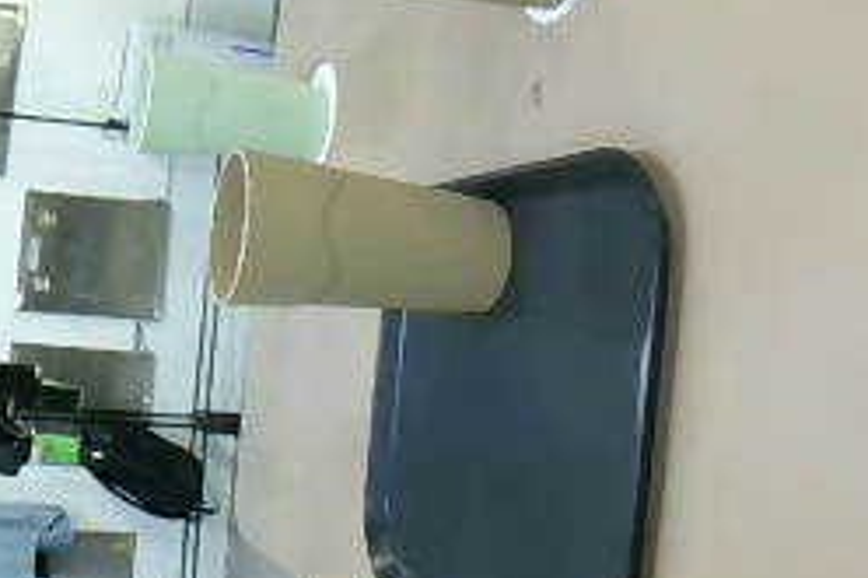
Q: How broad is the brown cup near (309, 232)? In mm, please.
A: 70 millimetres
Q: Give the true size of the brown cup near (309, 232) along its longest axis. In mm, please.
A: 169 millimetres
